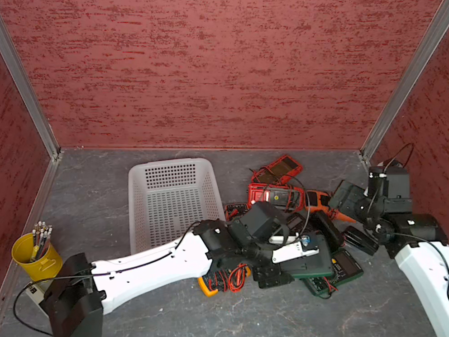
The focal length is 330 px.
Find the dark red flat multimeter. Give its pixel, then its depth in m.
(279, 171), 1.132 m
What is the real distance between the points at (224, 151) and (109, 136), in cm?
43.5
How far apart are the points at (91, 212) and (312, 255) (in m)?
0.696
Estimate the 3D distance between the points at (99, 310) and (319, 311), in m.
0.661
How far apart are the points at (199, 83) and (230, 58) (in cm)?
12.5
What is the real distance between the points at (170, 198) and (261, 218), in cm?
55.1
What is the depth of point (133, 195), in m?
0.969
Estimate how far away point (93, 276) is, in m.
0.452
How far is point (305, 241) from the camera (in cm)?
62.0
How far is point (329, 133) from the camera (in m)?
1.217
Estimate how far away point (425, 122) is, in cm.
97.2
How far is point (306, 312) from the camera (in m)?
0.865
